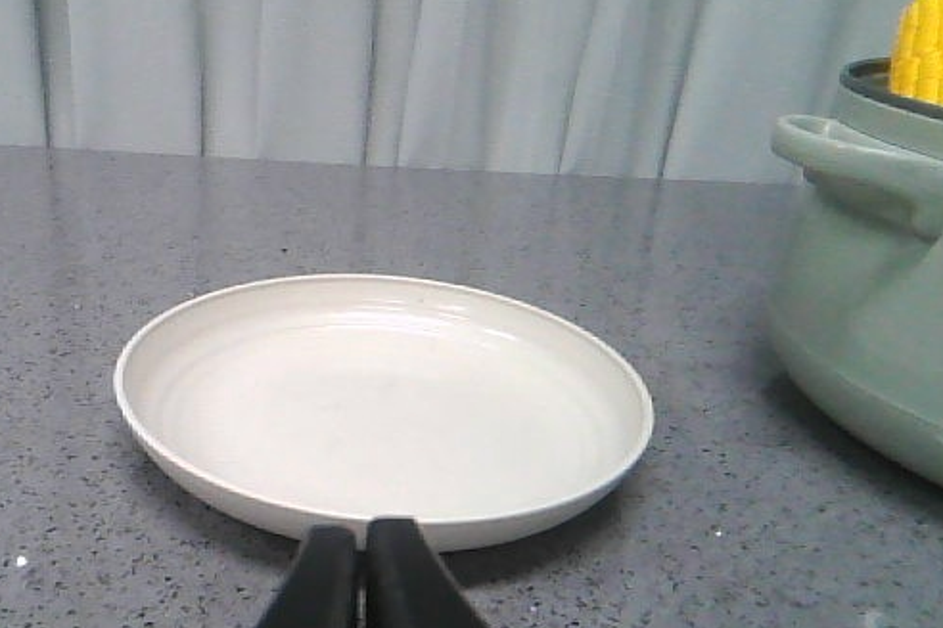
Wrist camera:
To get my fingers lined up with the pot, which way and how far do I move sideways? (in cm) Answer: 18.7 cm right.
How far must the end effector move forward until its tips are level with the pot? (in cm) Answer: About 21.4 cm.
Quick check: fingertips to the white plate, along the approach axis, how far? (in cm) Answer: About 24.1 cm.
